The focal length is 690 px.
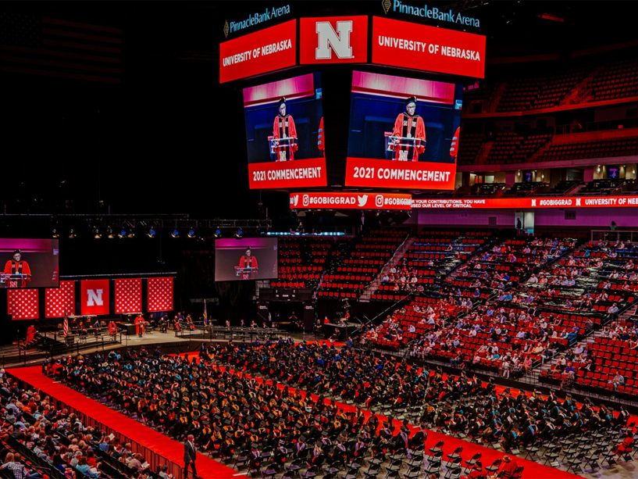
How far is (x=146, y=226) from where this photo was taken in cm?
3761

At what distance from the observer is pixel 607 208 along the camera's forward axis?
41248 millimetres

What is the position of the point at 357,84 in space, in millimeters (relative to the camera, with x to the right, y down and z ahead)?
(1342, -5464, 24388)

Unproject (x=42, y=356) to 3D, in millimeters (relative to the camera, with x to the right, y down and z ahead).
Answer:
(-13421, 5685, 33280)

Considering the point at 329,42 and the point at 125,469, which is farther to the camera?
the point at 329,42

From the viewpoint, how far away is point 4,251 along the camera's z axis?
33.9 m

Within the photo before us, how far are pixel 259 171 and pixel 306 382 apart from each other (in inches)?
332

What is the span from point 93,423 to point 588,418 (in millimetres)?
15415

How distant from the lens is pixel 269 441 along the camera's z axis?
1835 centimetres

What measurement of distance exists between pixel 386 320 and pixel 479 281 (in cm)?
534

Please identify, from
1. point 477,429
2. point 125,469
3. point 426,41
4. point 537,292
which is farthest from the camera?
point 537,292

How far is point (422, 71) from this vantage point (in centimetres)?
2484

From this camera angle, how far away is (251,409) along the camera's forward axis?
2067 centimetres

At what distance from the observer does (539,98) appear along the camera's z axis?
45.9 m

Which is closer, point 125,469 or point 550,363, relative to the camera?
point 125,469

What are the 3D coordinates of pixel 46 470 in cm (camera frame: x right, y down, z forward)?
(-594, 502, 1494)

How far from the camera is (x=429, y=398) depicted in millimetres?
23294

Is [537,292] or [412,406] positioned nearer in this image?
[412,406]

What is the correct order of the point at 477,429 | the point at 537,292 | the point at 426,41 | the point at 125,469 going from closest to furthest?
the point at 125,469 → the point at 477,429 → the point at 426,41 → the point at 537,292

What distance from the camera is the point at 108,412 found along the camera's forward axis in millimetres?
24559

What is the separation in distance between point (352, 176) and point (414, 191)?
2.99 m

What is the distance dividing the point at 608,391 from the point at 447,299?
1206 centimetres

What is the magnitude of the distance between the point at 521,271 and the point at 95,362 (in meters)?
21.8
